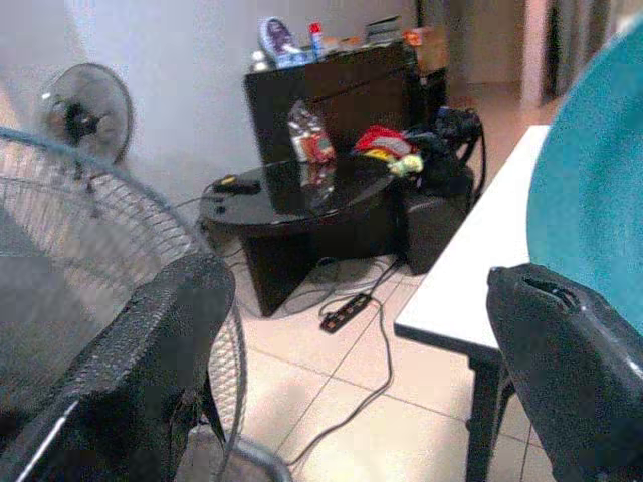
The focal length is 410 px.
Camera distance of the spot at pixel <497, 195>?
55.4 centimetres
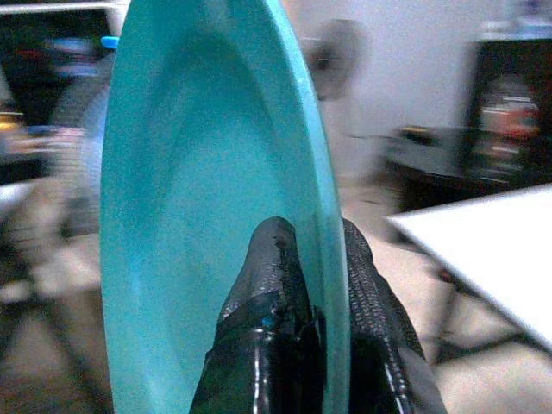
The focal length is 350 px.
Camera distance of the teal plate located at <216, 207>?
13.2 centimetres
